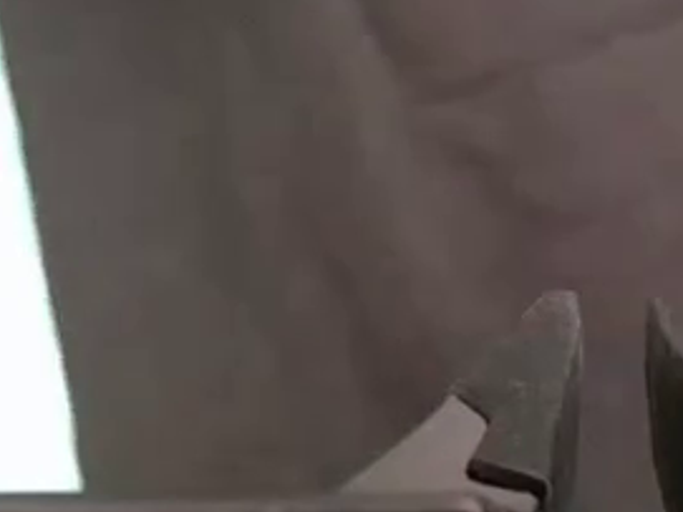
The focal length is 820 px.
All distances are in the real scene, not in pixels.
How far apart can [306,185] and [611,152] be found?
6.6cm

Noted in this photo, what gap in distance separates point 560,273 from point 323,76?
2.79 inches

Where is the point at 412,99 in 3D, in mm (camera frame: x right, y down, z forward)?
(16, -35, 184)

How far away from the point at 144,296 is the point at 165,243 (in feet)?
0.038

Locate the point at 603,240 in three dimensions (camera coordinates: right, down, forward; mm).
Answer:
(54, -3, 163)

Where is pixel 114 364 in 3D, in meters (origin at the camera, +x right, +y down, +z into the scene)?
(-0.041, 0.020, 0.169)

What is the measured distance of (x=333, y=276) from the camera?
16.8cm

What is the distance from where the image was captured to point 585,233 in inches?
6.47

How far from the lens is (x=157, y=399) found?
0.164m

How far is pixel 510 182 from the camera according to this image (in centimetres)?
17.2

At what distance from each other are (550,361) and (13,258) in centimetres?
13.5

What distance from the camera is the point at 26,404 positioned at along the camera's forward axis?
17.1cm

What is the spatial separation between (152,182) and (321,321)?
0.162 feet

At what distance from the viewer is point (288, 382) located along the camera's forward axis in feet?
0.526

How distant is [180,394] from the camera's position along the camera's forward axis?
0.164 metres

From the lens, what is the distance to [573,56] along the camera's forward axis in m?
0.183

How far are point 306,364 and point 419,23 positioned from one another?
0.085 metres

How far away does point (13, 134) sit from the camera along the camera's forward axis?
197mm
